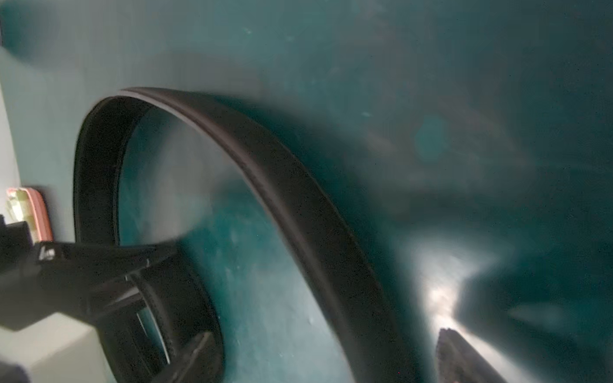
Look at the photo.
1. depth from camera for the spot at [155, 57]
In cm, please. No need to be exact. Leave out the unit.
20
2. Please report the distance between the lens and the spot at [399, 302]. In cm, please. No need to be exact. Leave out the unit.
12
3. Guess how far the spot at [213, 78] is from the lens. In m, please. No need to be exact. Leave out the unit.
0.17
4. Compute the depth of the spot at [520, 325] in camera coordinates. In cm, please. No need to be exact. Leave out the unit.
9
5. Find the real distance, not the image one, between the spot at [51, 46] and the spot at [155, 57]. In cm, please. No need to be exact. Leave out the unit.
23
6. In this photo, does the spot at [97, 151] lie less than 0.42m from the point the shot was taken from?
Yes.
